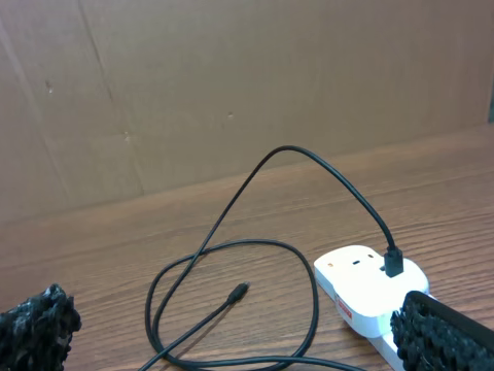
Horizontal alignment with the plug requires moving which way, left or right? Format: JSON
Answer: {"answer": "right"}
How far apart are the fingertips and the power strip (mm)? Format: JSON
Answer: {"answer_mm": 195}
